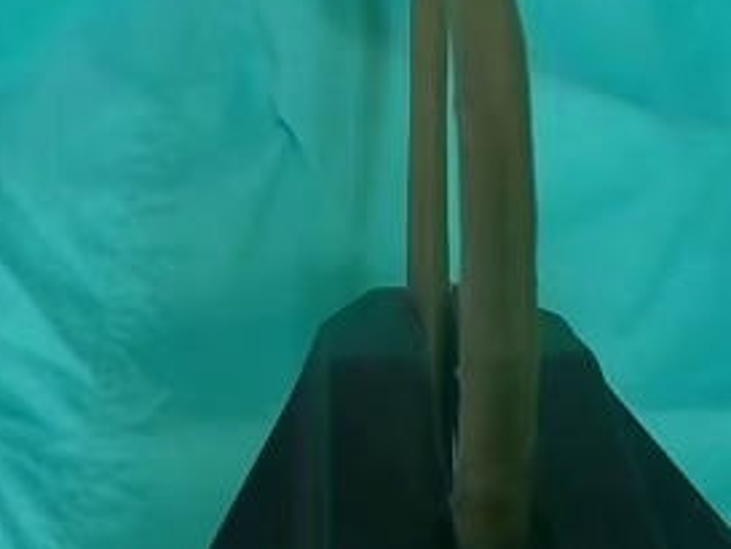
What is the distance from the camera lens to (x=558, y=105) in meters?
0.164

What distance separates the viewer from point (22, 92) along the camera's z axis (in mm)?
189

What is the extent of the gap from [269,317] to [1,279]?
1.82 inches

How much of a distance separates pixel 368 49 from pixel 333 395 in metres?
0.109

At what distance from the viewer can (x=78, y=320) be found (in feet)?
0.560

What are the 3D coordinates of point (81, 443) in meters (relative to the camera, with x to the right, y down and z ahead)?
(-0.045, 0.027, 0.167)

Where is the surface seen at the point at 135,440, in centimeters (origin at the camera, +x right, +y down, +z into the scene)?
(-3.6, 2.6, 16.5)

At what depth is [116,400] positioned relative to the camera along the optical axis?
166 millimetres

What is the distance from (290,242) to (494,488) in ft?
0.335

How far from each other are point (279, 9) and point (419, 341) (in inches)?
4.41

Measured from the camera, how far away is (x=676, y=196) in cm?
16.6

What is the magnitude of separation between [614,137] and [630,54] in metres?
0.015

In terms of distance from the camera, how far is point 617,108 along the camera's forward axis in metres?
0.166

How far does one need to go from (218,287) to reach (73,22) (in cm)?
6.3

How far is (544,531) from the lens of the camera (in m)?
0.065

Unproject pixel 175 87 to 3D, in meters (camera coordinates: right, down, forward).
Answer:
(-0.032, -0.032, 0.177)

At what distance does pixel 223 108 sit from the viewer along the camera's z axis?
174 millimetres

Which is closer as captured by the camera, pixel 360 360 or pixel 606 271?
pixel 360 360

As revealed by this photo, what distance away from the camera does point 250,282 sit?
0.166 meters

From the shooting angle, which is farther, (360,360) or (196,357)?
(196,357)

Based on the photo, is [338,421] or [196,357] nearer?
[338,421]
